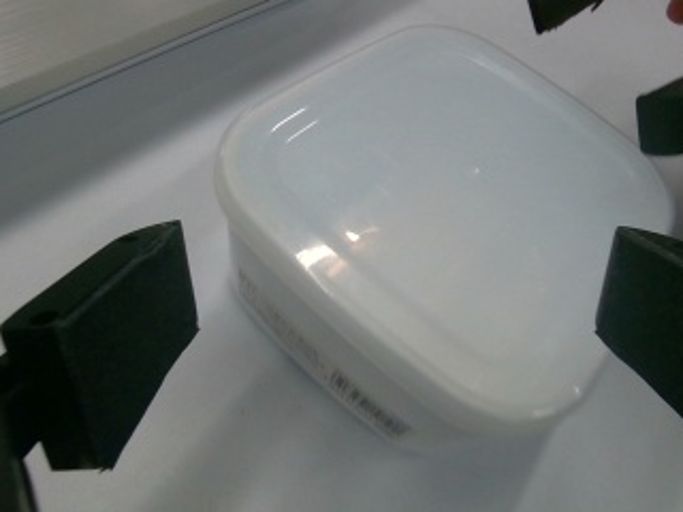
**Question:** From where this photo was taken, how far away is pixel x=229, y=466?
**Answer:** 13.9 cm

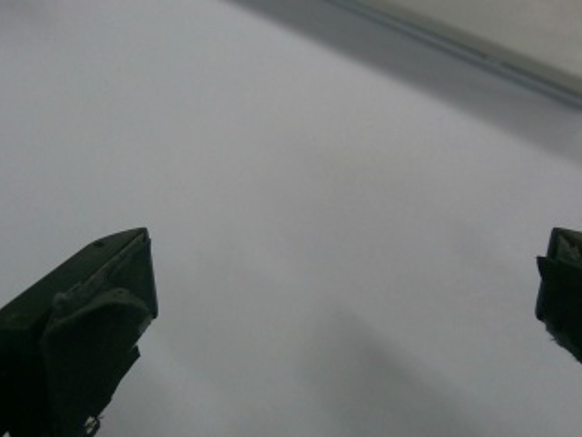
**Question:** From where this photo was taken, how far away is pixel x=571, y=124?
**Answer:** 20.3 cm

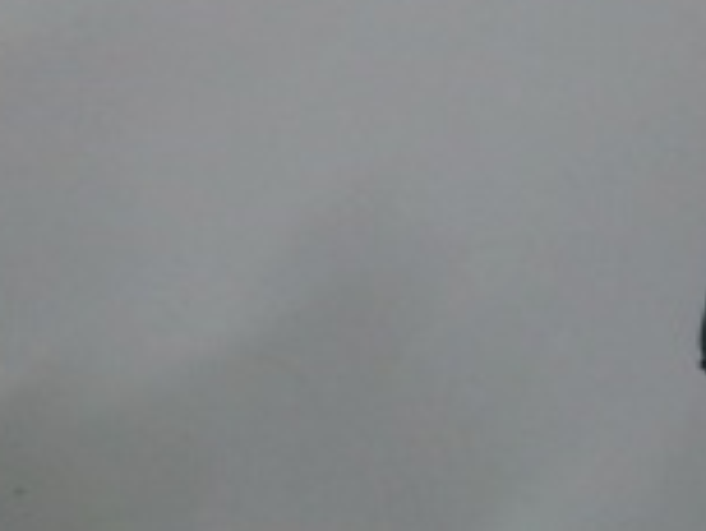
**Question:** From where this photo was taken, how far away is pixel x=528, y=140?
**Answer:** 19.0 cm

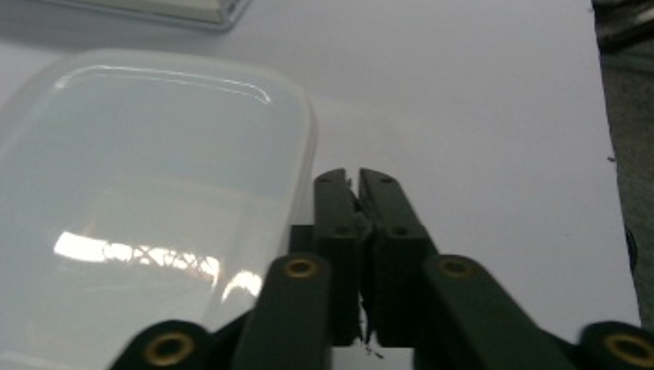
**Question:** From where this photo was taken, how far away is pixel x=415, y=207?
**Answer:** 19.3 cm

